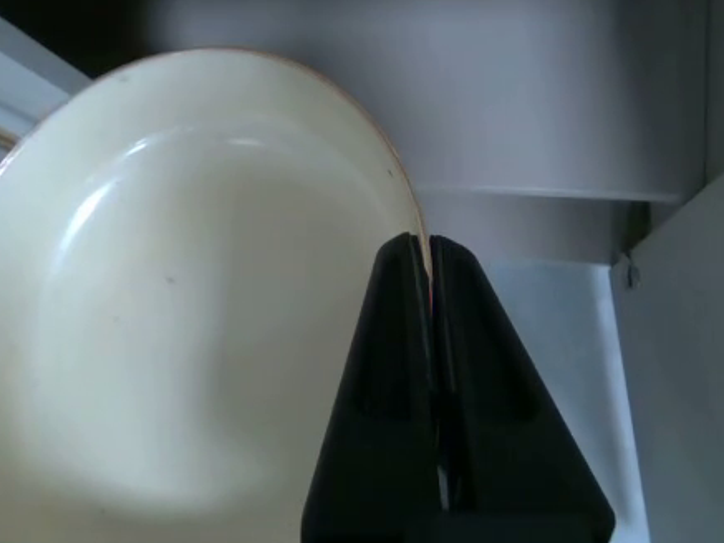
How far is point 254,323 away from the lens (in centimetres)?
18.7

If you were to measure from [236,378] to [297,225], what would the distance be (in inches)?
2.21

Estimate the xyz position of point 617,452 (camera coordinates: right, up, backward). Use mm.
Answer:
(352, -250, -728)

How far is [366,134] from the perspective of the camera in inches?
6.31

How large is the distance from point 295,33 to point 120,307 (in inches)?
16.06

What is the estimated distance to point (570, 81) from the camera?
0.45 metres

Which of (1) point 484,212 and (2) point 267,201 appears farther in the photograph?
(1) point 484,212

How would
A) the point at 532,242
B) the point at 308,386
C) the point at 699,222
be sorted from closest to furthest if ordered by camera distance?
the point at 308,386 → the point at 699,222 → the point at 532,242

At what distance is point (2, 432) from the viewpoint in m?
0.18

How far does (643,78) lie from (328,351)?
1.308ft

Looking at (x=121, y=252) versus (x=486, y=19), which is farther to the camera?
(x=486, y=19)

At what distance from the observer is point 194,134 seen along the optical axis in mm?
196

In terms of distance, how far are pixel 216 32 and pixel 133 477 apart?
1.563 ft

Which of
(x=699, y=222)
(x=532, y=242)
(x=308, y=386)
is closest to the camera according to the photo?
(x=308, y=386)

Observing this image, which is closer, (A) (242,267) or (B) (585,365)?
(A) (242,267)

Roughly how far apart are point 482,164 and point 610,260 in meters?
0.30

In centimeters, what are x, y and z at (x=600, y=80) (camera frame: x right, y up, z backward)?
(20.1, 16.1, -44.4)

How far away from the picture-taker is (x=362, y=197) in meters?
0.18

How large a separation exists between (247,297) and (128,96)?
80 millimetres

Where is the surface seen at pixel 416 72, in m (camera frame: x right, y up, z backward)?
(0.051, 0.181, -0.489)

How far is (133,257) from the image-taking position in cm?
19.9

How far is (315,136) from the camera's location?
0.594 ft

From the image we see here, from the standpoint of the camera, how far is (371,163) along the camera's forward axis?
168 mm
